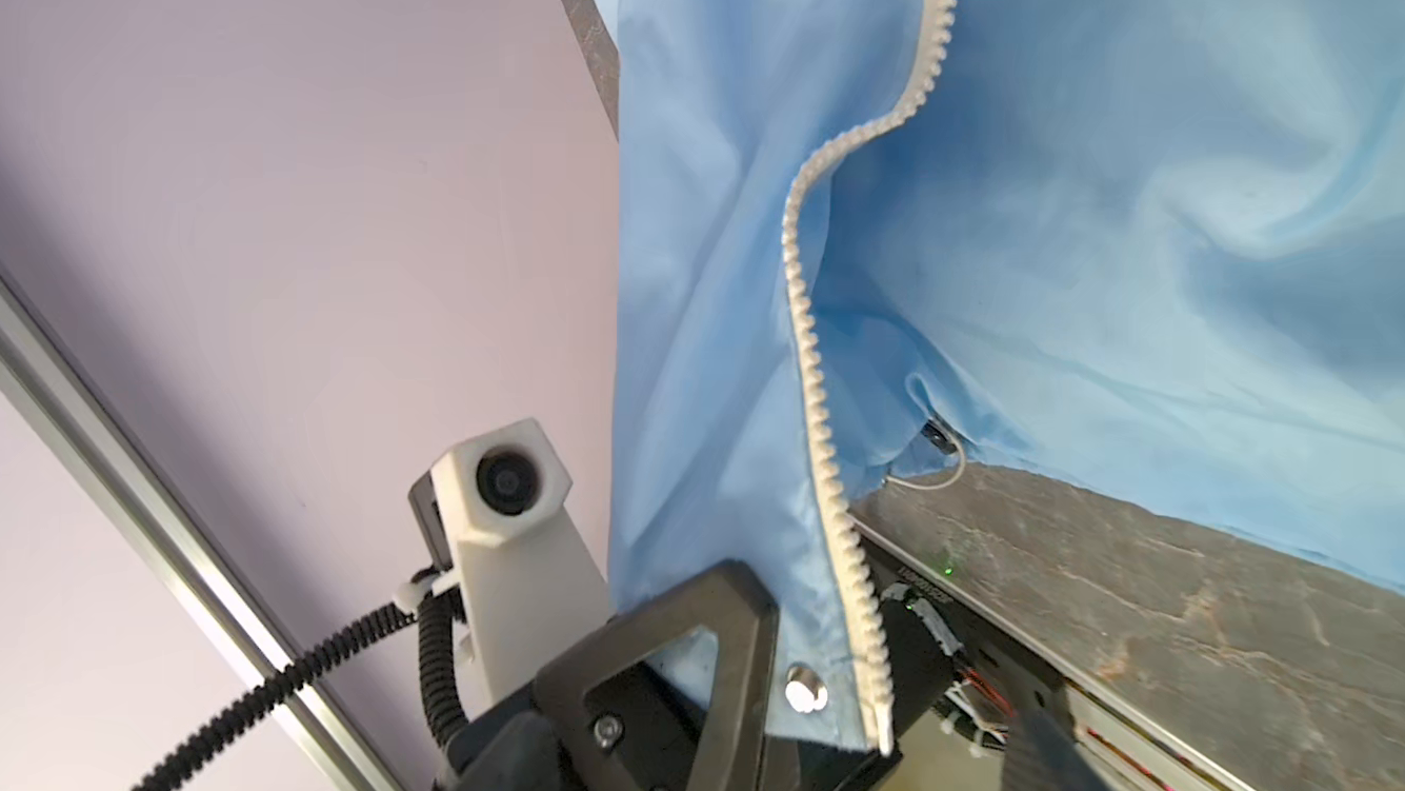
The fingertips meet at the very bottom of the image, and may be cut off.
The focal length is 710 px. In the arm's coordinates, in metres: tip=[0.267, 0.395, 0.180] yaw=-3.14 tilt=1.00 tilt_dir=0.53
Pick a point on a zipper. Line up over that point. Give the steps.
Zipper: at (835, 150)
Spot straight below the gripper: (1288, 291)
Error right in the image ~ -0.071 m
Error up in the image ~ 0.017 m
Image right, in the arm's axes = (cos(yaw), sin(yaw)) = (cos(-3.14), sin(-3.14)) = (-1.000, -0.002)
Image up, in the arm's axes = (-sin(yaw), cos(yaw)) = (0.002, -1.000)
Move = error right * image right + error up * image up = -0.071 * (-1.000, -0.002) + 0.017 * (0.002, -1.000) = (0.071, -0.017) m
New position = tip + move = (0.267, 0.395) + (0.071, -0.017) = (0.338, 0.378) m
Length of the move = sqrt(0.071**2 + (-0.017)**2) = 0.073 m
Already lined up (within 0.02 m)? 0.073 >= 0.02, so no
